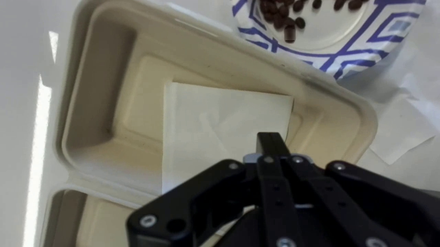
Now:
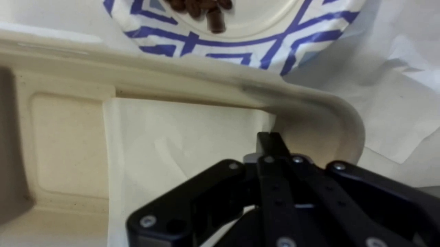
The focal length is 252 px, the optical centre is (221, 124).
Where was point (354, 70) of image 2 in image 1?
[373, 90]
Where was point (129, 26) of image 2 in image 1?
[244, 25]
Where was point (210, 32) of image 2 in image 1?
[284, 40]
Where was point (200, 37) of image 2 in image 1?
[278, 43]
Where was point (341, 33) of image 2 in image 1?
[375, 63]
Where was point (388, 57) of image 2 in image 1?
[399, 85]
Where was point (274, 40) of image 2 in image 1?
[328, 57]
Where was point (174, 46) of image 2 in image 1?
[267, 45]
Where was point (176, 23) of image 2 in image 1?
[266, 29]
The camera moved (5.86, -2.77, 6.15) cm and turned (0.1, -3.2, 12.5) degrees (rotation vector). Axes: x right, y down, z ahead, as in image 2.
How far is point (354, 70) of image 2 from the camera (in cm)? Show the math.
Same point in image 1: (373, 90)
Lens distortion: small
Without the rotation = (373, 90) rotated by (-0.1, 3.2, -12.5) degrees = (381, 54)
Parallax in x = 381 - 354 = 27 px
Pixels from centre = 381 - 221 = 160 px
Depth = (focal length * move right - pixels from centre * move ahead) / parallax = (252 * 5.86 - 160 * 6.15) / 27 = (1476.72 - 984) / 27 = 492.72 / 27 = 18.2 cm
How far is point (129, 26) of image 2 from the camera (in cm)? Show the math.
Same point in image 1: (244, 25)
Lens distortion: small
Without the rotation = (244, 25) rotated by (-0.1, 3.2, -12.5) degrees = (236, 21)
Parallax in x = 236 - 129 = 107 px
Pixels from centre = 236 - 221 = 15 px
Depth = (focal length * move right - pixels from centre * move ahead) / parallax = (252 * 5.86 - 15 * 6.15) / 107 = (1476.72 - 92.25) / 107 = 1384.47 / 107 = 12.9 cm
